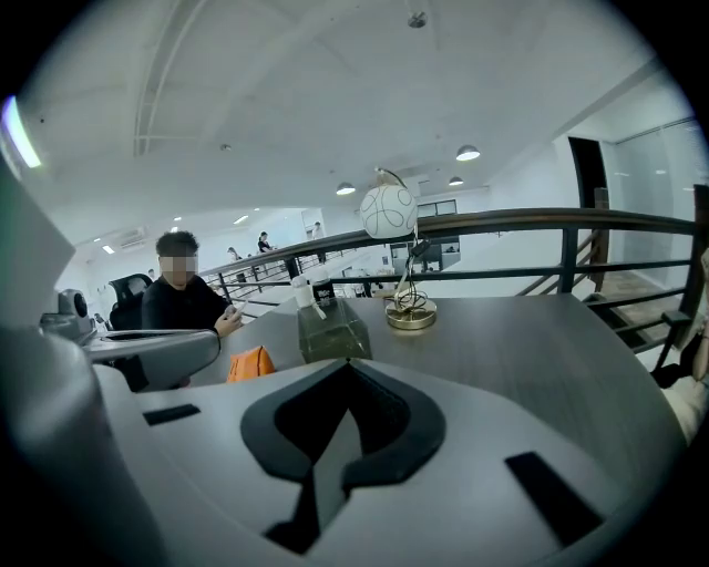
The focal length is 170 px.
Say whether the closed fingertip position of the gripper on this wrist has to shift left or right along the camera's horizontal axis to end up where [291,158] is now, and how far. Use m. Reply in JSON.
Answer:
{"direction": "left", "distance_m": 1.387}

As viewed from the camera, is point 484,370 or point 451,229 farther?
point 451,229

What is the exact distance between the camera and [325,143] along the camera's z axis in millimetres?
3131

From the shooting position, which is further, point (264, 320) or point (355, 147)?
point (355, 147)

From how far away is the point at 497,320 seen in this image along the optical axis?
35.4 centimetres

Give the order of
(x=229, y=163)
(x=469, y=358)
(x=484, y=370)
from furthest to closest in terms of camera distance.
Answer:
(x=229, y=163) → (x=469, y=358) → (x=484, y=370)

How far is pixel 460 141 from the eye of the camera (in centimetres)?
302.3

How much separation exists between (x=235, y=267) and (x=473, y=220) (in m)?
1.734

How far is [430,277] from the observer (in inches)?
26.42

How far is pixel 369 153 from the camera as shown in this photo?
3.736 metres

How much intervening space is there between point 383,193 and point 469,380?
38.8cm

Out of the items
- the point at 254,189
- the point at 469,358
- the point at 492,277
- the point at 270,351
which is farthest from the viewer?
the point at 254,189

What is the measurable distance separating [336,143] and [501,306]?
14.272 feet

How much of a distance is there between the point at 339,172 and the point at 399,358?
535.2 centimetres

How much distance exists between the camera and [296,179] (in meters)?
3.867

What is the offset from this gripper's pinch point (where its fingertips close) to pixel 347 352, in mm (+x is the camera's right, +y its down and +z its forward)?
(-3, 89, 206)

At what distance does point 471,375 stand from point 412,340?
15.7cm

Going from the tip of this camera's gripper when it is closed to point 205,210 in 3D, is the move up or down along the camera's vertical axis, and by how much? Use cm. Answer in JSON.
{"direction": "up", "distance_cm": 147.6}

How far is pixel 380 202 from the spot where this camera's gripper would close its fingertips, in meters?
0.300

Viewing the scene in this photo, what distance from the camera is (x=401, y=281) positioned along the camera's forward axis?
42.4 centimetres

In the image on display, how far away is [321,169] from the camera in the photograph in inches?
162.99

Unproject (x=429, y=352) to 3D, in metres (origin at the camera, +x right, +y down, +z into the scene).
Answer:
(0.167, 0.158, 0.329)

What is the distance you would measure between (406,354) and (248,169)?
13.370 feet

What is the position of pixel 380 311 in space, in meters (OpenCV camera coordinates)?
(0.094, 0.105, 0.547)

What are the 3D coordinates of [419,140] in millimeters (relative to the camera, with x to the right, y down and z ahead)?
(1629, -3415, 3216)

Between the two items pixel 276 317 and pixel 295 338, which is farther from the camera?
pixel 276 317

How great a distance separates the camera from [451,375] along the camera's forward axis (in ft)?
0.845
